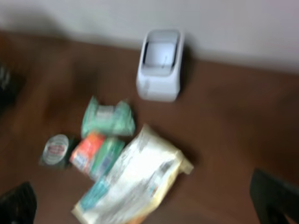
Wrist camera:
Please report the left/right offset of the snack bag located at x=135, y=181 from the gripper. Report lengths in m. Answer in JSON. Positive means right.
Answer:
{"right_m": -0.003}
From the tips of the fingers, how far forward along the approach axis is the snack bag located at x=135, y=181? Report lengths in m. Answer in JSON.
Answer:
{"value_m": 0.211}
